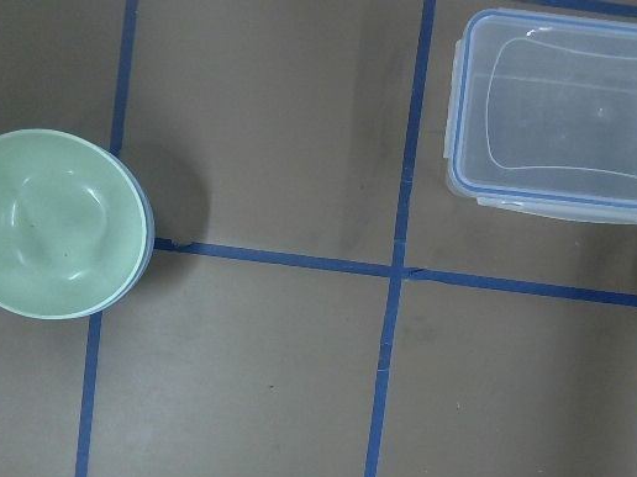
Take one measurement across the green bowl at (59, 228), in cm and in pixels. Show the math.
True size: about 13.5 cm
Opposite edges: (58, 132), (58, 318)
Size in pixels = 318 - 132 = 186 px
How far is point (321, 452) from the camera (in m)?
0.493
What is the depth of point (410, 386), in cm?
49.0
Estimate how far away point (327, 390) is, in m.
0.490
